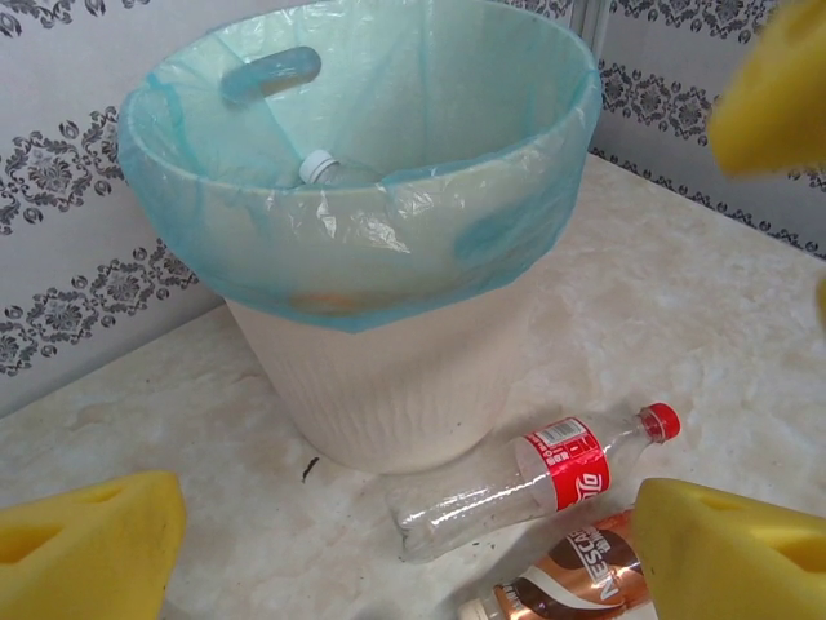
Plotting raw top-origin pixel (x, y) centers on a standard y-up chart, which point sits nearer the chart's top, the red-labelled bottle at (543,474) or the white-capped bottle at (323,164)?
The red-labelled bottle

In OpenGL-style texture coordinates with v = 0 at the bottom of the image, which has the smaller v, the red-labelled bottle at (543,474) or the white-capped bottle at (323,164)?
The red-labelled bottle

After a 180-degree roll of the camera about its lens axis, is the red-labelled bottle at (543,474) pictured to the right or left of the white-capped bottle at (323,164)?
Left

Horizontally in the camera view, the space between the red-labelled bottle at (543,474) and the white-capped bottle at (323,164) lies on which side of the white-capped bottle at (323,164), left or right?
Right

